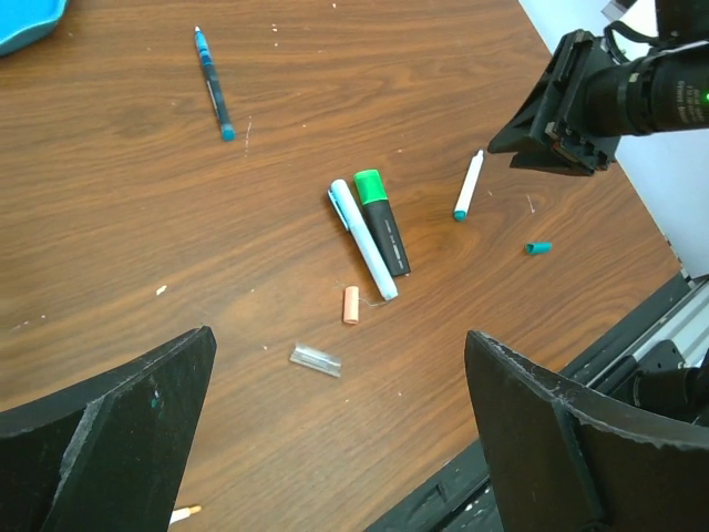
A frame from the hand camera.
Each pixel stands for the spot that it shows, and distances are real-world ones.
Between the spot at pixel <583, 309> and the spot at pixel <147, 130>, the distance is 485 mm.
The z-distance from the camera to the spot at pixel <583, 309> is 499 mm.
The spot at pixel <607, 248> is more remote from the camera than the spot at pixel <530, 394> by 463 mm.
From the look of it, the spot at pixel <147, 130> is 353 mm from the camera.
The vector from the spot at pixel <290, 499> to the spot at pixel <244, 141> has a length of 296 mm.
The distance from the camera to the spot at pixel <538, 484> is 88 mm.
